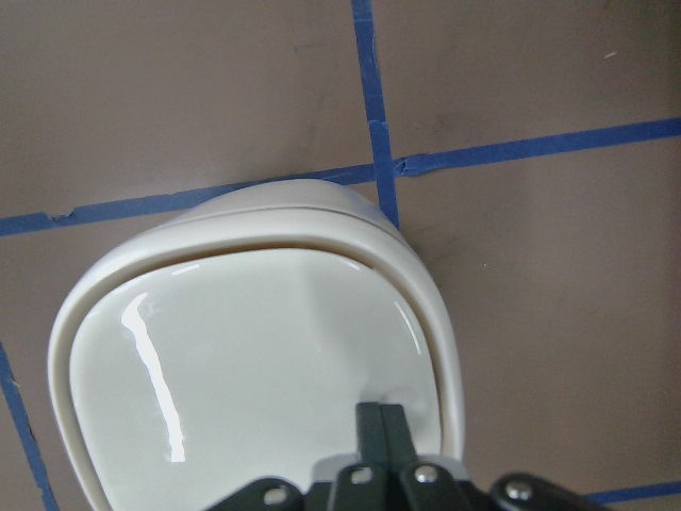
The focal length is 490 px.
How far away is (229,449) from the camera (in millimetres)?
154

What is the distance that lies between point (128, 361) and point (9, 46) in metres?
0.202

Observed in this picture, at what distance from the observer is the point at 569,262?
0.931 ft

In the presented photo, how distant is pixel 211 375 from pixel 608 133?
0.238m

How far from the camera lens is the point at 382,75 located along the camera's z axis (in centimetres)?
25.5

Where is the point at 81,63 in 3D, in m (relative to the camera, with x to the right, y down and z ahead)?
(-0.136, -0.097, 0.251)

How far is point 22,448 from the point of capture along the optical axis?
31.1 cm

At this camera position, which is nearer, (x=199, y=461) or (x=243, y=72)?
(x=199, y=461)

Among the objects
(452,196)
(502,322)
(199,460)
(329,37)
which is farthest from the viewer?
(502,322)

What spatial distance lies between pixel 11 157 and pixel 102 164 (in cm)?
4.9

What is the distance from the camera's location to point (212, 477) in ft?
0.514

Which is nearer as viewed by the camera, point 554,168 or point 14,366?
point 554,168

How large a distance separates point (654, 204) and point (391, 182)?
149 millimetres

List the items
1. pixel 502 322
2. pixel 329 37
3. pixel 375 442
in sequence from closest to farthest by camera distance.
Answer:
1. pixel 375 442
2. pixel 329 37
3. pixel 502 322

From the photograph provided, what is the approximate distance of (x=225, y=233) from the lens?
139 mm

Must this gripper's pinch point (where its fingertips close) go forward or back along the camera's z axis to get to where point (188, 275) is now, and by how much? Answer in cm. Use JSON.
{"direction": "back", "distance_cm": 2.2}

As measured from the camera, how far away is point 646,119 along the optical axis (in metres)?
0.263

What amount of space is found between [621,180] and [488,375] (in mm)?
136

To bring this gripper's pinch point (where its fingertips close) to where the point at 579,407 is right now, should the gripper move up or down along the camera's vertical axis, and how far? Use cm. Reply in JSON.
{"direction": "down", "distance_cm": 3.8}

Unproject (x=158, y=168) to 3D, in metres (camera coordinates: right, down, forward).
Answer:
(-0.102, -0.045, 0.265)

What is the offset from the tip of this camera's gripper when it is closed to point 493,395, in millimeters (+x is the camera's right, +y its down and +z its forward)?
(80, 29, 147)

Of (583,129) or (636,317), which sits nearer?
(583,129)

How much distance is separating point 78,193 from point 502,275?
242 millimetres

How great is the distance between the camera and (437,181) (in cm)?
27.0

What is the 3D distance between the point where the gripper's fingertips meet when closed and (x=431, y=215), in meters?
0.145

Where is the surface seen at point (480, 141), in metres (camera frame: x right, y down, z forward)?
(0.072, -0.060, 0.264)

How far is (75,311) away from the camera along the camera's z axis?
142mm
